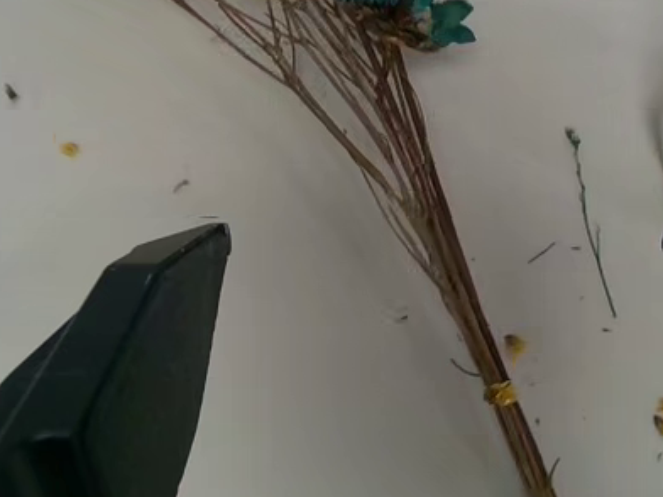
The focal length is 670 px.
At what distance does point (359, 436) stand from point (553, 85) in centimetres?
14.0

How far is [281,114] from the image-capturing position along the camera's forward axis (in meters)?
0.23

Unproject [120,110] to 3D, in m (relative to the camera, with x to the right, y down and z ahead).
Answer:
(-0.071, -0.047, 0.229)

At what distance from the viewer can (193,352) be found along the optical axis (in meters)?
0.09

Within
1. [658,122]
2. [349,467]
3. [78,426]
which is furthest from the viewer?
[658,122]

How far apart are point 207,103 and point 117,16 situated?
0.05 m

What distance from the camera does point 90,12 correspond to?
24.3 centimetres

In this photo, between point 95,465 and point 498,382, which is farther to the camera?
point 498,382

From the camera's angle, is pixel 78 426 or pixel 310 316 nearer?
pixel 78 426

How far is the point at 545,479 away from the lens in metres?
0.18

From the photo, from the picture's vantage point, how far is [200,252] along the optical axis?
9.3cm

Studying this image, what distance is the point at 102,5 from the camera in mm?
245

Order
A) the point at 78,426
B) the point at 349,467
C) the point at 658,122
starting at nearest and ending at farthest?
1. the point at 78,426
2. the point at 349,467
3. the point at 658,122

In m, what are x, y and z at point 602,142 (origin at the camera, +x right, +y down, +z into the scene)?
(0.096, -0.037, 0.226)

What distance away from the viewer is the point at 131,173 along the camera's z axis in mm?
220

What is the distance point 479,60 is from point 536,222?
0.07m

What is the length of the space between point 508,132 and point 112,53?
0.14 metres

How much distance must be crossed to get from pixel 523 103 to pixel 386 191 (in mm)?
62

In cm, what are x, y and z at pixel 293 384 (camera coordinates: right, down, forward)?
(-1.0, 3.8, 19.4)

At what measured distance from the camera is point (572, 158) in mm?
223

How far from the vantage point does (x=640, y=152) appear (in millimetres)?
225

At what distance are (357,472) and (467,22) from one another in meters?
0.16

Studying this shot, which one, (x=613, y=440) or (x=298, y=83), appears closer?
(x=613, y=440)
